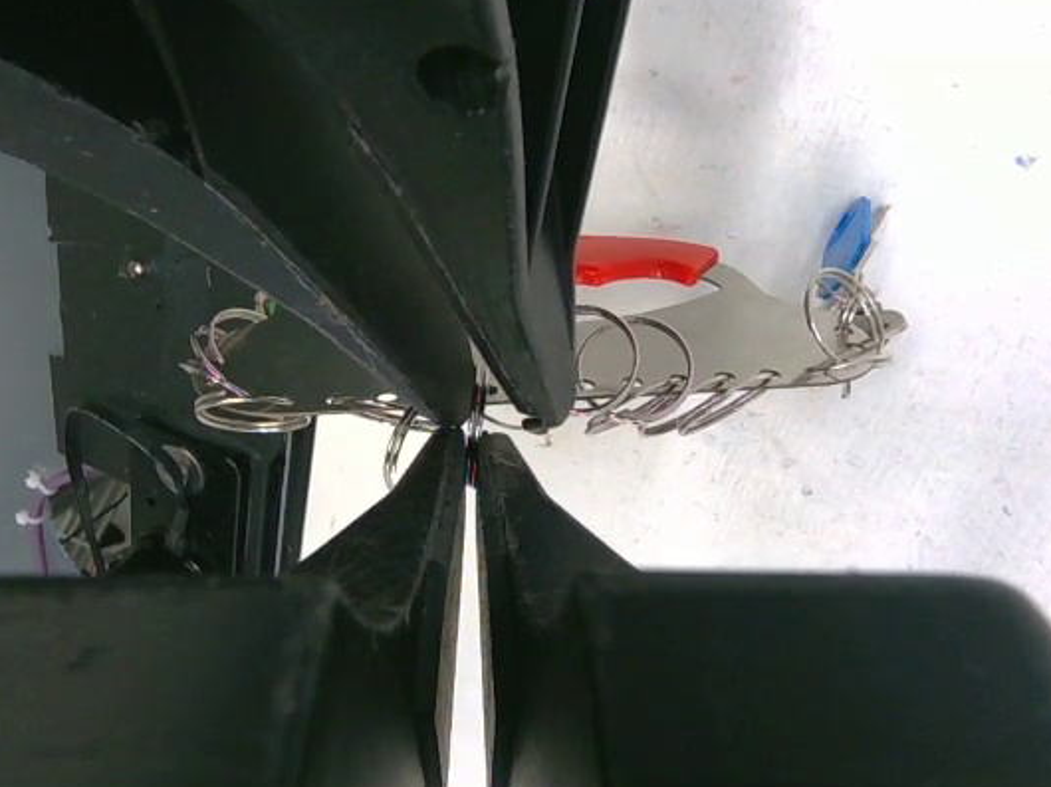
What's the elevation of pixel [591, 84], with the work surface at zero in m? About 0.150m.
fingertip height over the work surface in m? About 0.155m.
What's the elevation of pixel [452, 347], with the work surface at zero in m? About 0.162m.
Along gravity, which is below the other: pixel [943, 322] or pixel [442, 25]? Pixel [943, 322].
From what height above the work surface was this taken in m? About 0.276m.
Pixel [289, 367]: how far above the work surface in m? About 0.150m.
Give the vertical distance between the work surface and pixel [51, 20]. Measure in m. About 0.221m.
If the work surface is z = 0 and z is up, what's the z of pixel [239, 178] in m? About 0.204m.
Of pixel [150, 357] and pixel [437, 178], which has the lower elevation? Pixel [150, 357].
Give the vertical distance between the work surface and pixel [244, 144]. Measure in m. About 0.203m.
